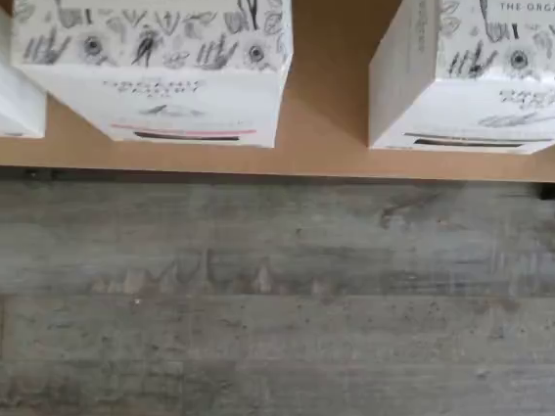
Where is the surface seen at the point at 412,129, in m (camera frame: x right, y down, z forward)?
(0.084, -0.049, 0.370)

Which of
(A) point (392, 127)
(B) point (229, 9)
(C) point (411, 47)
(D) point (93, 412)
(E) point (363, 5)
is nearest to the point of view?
(B) point (229, 9)

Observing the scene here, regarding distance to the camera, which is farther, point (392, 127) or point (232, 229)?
point (232, 229)

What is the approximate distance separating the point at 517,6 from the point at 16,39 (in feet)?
0.724

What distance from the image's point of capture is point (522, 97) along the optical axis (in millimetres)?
287

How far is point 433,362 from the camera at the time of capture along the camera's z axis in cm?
50.3

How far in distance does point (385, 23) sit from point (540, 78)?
0.210m

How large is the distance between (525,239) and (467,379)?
0.428ft

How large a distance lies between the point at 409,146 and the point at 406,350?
0.601 ft

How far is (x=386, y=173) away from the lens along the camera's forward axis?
44.8cm

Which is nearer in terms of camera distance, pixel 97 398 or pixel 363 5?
pixel 363 5

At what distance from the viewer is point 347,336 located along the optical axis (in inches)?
19.78

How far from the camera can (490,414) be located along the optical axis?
0.500 meters

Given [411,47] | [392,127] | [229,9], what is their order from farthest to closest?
[392,127]
[411,47]
[229,9]

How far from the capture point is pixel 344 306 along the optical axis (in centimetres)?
50.5

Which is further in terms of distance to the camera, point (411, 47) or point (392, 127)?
point (392, 127)

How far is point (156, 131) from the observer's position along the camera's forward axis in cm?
38.5

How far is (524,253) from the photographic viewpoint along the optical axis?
0.516m

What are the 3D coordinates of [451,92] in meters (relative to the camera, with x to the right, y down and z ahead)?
(0.083, -0.055, 0.282)

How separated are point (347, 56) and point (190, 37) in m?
0.214

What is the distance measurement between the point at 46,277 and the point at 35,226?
0.044 meters

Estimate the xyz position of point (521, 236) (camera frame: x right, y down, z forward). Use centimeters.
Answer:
(21.2, 2.5, 51.7)

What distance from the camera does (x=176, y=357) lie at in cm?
49.5
